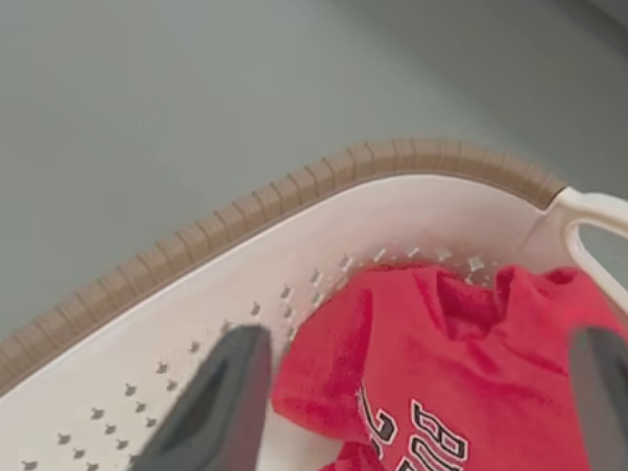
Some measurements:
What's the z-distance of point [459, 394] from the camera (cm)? around 24.4 centimetres
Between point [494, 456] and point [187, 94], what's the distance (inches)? around 12.2 inches
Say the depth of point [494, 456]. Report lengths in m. around 0.244 metres
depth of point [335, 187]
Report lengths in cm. around 24.8 centimetres
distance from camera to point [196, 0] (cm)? around 51.4 centimetres
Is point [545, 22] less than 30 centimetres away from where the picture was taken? no
